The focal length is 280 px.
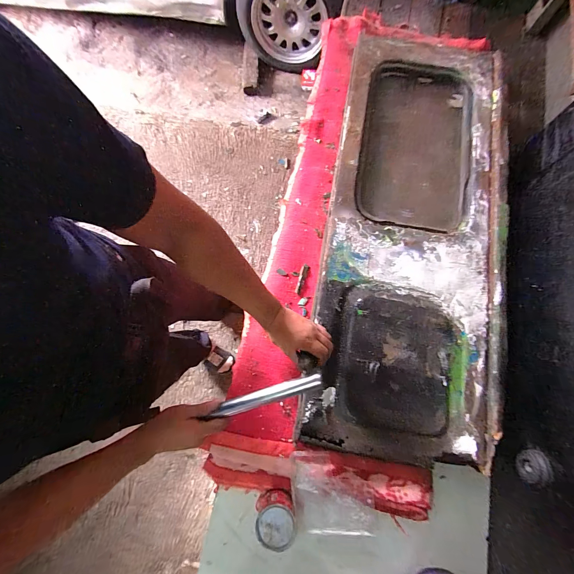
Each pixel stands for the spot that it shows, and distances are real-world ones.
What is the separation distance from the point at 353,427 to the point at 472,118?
772mm

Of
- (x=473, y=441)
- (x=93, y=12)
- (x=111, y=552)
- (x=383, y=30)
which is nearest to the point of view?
(x=473, y=441)

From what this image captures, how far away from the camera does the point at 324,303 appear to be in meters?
0.591

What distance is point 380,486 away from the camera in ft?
1.762

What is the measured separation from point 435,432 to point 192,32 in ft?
7.273

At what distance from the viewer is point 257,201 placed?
1.432 metres

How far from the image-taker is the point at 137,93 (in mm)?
1630

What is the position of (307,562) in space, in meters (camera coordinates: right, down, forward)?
(0.040, 0.546, 0.563)

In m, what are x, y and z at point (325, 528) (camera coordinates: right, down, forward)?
(0.074, 0.469, 0.553)

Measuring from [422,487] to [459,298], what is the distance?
376 millimetres

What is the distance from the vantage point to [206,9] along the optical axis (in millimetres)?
1490

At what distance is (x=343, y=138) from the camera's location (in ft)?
2.264

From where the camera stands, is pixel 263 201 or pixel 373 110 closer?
pixel 373 110

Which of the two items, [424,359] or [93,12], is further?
[93,12]

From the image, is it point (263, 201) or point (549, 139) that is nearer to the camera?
point (549, 139)

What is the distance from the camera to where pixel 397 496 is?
0.526 meters

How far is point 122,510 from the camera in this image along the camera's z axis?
3.679 feet

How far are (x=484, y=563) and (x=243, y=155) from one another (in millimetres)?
1656

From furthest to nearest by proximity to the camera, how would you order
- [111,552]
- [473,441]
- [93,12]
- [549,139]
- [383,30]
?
1. [93,12]
2. [111,552]
3. [383,30]
4. [549,139]
5. [473,441]

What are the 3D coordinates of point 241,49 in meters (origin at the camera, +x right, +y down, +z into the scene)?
(-0.262, -1.370, 1.642)

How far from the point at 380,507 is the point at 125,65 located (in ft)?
7.874

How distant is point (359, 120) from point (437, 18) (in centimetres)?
55.6

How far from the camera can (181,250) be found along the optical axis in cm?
37.5
